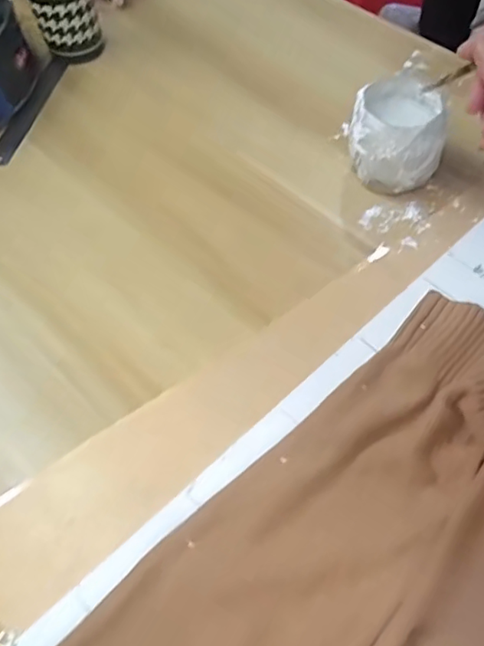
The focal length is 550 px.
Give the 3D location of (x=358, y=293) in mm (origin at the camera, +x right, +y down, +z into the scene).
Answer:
(104, -27, 482)

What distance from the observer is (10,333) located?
49.8 cm

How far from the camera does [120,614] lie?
350 mm

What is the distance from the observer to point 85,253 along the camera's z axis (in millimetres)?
530

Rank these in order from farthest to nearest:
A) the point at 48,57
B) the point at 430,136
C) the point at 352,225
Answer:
1. the point at 48,57
2. the point at 352,225
3. the point at 430,136

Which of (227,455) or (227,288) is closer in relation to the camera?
(227,455)

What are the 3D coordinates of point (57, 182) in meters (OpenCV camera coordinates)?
(-0.182, -0.141, 0.581)

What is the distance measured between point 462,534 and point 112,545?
0.763ft

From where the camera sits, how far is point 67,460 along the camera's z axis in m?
0.410

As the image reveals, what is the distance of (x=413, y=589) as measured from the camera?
0.340 meters

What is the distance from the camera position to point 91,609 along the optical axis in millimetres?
358

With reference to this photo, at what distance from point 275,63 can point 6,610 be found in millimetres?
609

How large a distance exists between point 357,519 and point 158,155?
0.420m

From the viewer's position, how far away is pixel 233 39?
2.302 feet

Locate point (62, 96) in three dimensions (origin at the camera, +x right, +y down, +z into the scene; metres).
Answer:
(-0.204, -0.263, 0.668)

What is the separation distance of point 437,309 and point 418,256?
2.62 inches

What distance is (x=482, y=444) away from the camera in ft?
1.246

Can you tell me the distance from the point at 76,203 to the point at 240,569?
379mm

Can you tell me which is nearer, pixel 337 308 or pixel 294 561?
pixel 294 561

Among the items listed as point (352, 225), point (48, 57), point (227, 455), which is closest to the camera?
point (227, 455)

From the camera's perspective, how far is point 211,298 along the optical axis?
49.6cm

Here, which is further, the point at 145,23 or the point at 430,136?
the point at 145,23

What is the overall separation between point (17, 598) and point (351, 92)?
58.1 centimetres
